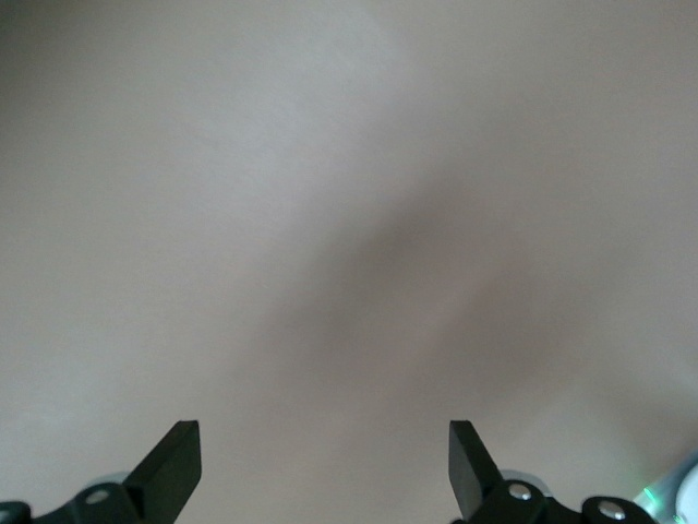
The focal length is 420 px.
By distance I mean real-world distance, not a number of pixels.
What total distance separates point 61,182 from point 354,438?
0.412 m

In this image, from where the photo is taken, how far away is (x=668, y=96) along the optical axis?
17.13 inches

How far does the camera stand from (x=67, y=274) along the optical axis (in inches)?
16.70

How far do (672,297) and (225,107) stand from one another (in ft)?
1.769

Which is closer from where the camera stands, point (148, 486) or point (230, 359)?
point (148, 486)

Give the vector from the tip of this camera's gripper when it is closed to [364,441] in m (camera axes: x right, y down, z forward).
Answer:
(0.025, 0.146, 0.338)

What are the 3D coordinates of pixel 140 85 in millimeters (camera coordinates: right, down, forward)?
(-197, -168, 389)

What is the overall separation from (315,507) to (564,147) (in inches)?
19.85

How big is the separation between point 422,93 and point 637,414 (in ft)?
1.555

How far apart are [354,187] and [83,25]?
0.926ft

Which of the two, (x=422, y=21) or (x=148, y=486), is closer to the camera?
(x=148, y=486)

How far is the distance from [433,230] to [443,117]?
114mm

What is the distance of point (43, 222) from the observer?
410 millimetres

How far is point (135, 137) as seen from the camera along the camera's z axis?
39.9cm

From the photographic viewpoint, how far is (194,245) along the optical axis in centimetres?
42.9

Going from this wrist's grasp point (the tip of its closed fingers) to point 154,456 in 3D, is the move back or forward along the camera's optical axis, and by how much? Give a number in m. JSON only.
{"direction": "back", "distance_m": 0.041}

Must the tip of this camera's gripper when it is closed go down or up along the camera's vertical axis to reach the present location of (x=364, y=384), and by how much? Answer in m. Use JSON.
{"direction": "down", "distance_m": 0.073}

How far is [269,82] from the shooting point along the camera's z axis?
0.398 metres

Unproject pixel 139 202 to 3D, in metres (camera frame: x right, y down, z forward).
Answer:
(-0.210, -0.063, 0.414)

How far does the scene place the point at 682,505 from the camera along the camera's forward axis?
55.5 cm

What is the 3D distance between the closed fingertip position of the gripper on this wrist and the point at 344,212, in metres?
0.295

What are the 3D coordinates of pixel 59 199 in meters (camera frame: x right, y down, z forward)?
(-0.284, -0.065, 0.406)

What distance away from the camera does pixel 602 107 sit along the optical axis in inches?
17.01

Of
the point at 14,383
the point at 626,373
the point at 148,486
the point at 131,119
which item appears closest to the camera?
the point at 148,486

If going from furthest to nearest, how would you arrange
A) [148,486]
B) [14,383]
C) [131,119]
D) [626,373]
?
[626,373]
[14,383]
[131,119]
[148,486]

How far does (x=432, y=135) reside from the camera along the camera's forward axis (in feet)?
1.390
